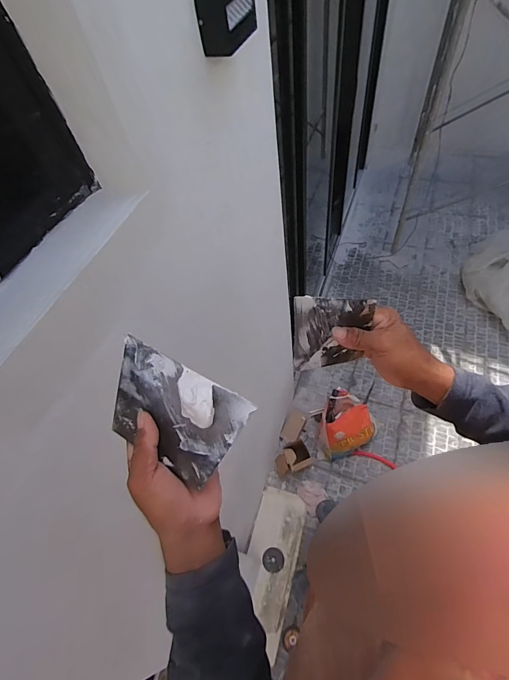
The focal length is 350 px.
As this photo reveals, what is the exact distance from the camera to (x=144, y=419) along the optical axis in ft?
1.047

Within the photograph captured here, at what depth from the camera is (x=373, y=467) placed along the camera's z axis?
80.64 inches

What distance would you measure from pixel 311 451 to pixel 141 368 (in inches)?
75.55

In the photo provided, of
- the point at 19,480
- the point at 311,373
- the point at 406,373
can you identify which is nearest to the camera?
the point at 19,480

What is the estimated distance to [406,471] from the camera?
1946 mm

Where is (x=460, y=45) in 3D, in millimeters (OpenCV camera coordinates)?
(1112, -1586, 1853)

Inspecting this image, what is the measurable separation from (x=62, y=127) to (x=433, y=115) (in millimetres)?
2384

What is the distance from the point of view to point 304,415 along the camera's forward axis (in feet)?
7.213

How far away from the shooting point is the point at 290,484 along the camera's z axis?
200.8 cm

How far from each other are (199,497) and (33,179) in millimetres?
438

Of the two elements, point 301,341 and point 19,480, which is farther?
point 301,341

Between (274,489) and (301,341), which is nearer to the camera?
(301,341)

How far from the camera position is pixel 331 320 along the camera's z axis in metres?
0.410

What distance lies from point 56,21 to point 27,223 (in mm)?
213

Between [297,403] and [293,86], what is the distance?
66.12 inches

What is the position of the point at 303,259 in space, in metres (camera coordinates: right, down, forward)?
(0.272, -0.442, 1.908)

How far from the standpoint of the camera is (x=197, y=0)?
47.4 centimetres

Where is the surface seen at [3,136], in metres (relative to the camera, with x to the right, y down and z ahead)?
(-0.303, -0.245, 0.418)

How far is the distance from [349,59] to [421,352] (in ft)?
7.867

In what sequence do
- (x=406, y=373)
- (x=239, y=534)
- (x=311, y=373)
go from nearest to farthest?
(x=406, y=373), (x=239, y=534), (x=311, y=373)

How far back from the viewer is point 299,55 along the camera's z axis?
1109 mm

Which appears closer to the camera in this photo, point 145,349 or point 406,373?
point 145,349

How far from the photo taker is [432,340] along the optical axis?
2513 millimetres
